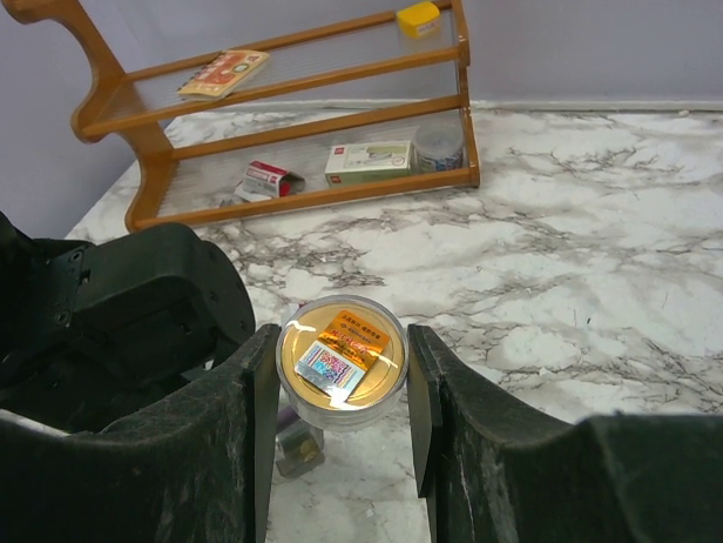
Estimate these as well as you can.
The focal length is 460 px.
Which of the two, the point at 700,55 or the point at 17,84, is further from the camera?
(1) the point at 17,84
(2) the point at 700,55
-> 1
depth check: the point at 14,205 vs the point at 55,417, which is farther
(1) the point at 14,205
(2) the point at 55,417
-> 1
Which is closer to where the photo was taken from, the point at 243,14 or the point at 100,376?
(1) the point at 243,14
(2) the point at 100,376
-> 2
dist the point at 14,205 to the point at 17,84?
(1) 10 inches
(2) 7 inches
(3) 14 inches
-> 2
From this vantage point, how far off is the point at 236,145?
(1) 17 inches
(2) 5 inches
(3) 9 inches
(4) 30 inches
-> 4
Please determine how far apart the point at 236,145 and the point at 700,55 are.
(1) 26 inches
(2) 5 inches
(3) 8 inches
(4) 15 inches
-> 1
